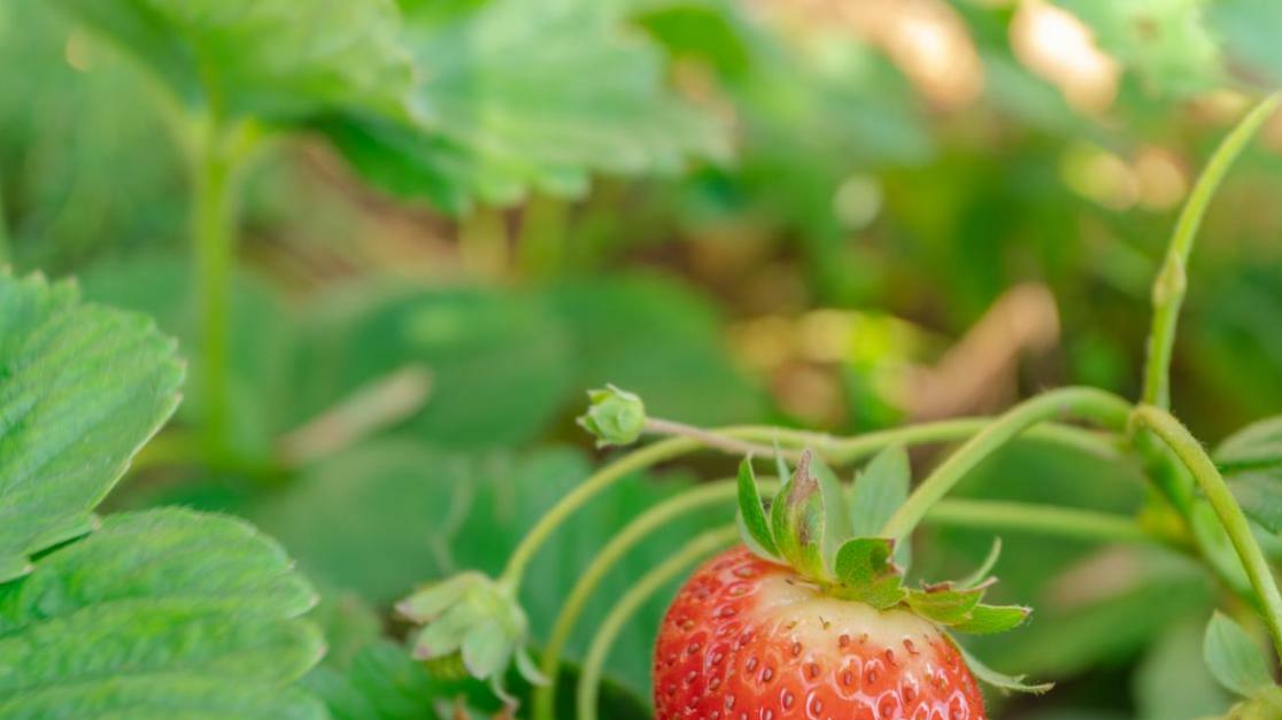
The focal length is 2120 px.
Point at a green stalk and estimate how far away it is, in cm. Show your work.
Pixel: (216, 268)
Opposite edges: (214, 109), (214, 456)
Size in the image = 456 − 109 = 347 px
Real size ≈ 5.2 cm
Depth = focal length × real size / size in the image = 2120 × 5.2 / 347 = 31.8 cm
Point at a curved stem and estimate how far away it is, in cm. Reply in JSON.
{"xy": [1245, 555], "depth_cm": 21.0}
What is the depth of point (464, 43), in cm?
31.8
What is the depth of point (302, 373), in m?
0.40
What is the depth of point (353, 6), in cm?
26.2
